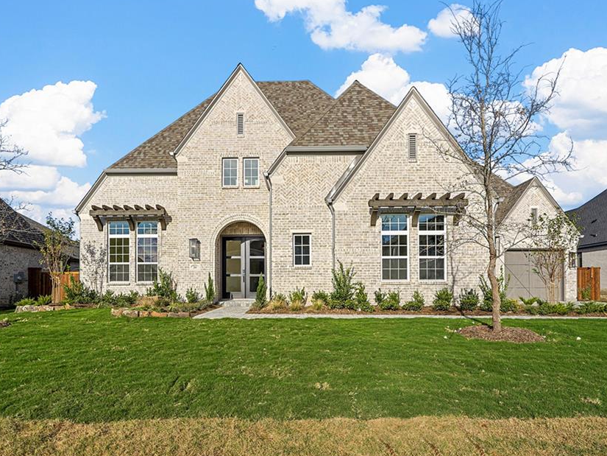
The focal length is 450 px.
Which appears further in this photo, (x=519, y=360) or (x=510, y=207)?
(x=510, y=207)

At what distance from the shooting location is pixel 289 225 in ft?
60.4

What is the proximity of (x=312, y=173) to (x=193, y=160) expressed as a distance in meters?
5.32

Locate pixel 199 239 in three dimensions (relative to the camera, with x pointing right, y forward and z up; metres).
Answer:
(-4.51, 19.56, -0.51)

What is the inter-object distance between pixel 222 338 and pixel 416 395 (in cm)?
563

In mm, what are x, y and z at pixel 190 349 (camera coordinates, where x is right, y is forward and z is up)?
(-2452, 9706, -2624)

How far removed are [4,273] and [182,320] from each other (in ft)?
42.2

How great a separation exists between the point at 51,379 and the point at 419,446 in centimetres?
598

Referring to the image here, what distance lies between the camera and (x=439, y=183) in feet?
58.0

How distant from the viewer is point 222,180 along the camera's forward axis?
64.7ft

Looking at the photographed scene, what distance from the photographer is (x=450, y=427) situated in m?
5.57

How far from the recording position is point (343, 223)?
17564 mm

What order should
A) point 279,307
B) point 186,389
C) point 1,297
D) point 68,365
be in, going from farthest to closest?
1. point 1,297
2. point 279,307
3. point 68,365
4. point 186,389

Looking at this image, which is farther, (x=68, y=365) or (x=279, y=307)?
(x=279, y=307)

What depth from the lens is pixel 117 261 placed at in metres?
20.3

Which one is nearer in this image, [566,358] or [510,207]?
[566,358]

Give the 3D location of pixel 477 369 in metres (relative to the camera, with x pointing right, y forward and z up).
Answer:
(3.14, 8.22, -2.56)

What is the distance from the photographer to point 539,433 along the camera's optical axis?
5.48 meters

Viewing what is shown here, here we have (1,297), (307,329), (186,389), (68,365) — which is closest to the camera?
(186,389)

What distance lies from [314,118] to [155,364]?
50.7ft

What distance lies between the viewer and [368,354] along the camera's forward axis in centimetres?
928

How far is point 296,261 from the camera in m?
18.3

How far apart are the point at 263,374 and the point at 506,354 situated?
16.8 ft
